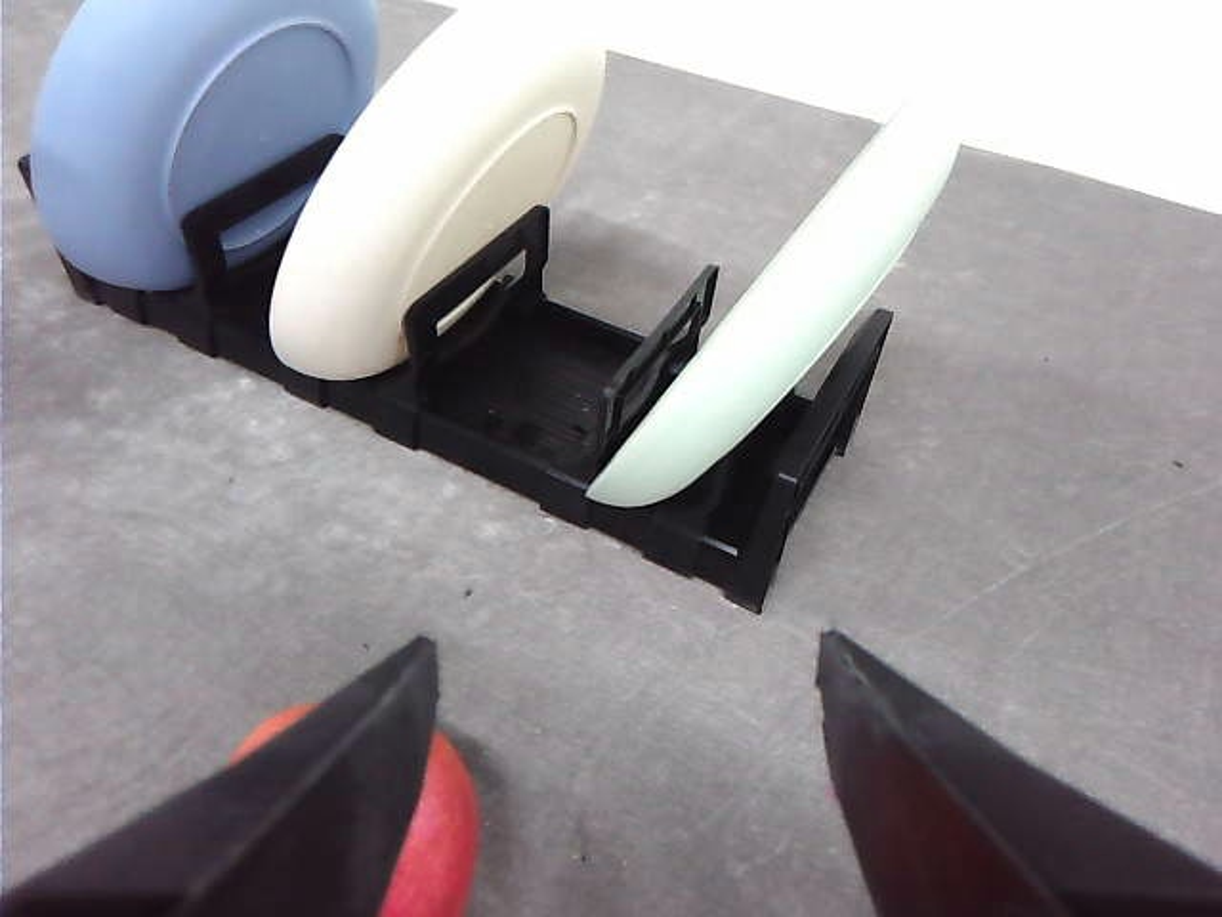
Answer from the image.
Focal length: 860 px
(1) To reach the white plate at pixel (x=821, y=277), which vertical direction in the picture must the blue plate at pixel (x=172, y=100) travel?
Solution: Down
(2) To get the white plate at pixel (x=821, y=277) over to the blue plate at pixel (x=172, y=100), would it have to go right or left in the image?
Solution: Left
